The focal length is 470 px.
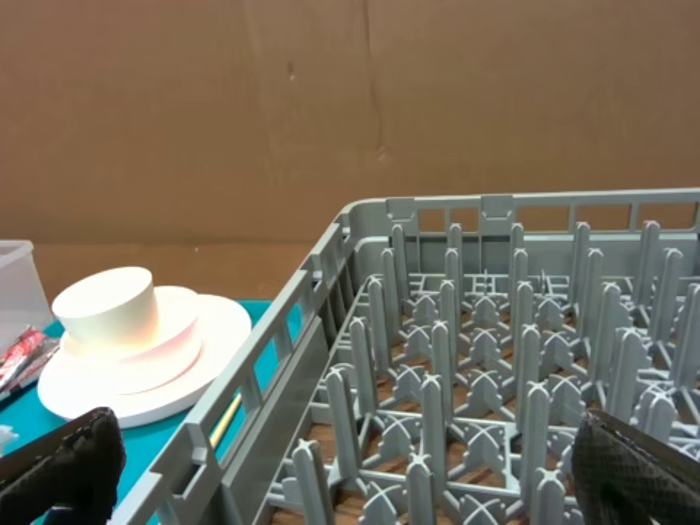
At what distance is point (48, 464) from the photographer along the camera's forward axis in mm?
72

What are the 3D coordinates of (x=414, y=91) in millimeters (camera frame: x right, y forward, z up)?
(75, 544, 198)

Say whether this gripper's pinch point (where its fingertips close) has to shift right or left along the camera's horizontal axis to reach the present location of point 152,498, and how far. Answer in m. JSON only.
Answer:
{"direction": "left", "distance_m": 0.080}

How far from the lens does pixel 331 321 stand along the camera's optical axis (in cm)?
41.4

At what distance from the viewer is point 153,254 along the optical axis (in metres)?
0.713

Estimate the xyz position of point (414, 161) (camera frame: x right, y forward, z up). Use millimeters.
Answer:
(80, 582, 124)

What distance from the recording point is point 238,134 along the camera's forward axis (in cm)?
63.1

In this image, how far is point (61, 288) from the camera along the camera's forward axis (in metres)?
0.644

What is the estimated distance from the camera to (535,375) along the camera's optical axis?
330 mm

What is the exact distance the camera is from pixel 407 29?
0.518 metres

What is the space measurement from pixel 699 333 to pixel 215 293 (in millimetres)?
472

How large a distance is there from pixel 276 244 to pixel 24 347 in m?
0.333

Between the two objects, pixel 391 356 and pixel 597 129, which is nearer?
pixel 391 356

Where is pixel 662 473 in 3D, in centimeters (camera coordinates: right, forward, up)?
(4.6, 7.0, -3.1)

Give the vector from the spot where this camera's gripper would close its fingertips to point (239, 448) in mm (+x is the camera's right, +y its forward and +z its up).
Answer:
(-60, 165, -68)

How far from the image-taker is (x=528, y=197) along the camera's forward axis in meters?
0.445

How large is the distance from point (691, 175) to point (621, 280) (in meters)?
0.169

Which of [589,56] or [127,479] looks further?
[589,56]

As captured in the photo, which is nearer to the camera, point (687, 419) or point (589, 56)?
point (687, 419)

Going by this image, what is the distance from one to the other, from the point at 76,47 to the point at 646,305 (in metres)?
0.754

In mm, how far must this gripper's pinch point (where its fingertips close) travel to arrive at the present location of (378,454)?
223

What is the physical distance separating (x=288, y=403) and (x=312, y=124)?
15.28 inches

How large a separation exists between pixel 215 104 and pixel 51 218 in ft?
1.349

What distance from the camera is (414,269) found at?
0.507m

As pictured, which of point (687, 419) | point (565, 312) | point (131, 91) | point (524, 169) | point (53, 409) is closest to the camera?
point (687, 419)

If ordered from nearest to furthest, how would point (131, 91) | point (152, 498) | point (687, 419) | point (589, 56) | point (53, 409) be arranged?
point (152, 498) < point (687, 419) < point (53, 409) < point (589, 56) < point (131, 91)

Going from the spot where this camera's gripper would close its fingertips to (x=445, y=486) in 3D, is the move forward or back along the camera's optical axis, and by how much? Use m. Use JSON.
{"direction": "forward", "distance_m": 0.176}
